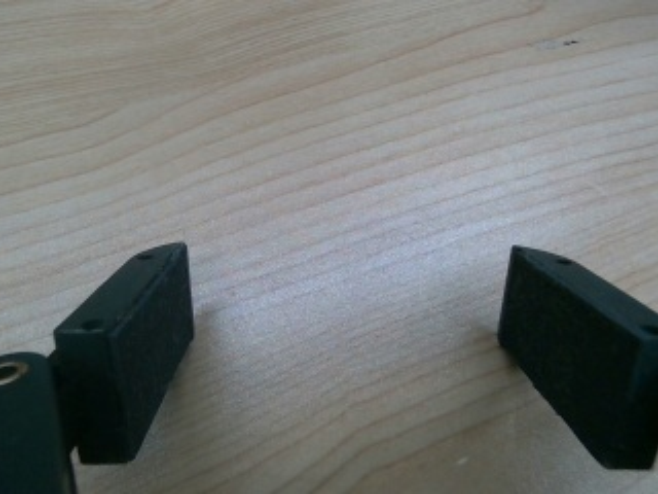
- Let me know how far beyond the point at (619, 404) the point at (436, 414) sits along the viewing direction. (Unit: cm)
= 3.6
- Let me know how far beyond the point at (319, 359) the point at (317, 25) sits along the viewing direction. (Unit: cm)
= 5.5
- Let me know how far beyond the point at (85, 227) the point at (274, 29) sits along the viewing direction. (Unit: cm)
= 4.1
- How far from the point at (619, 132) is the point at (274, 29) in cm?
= 12.0
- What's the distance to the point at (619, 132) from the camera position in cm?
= 14.5
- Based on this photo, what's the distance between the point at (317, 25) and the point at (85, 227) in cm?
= 10.7
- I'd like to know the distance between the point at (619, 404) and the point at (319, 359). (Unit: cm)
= 6.0
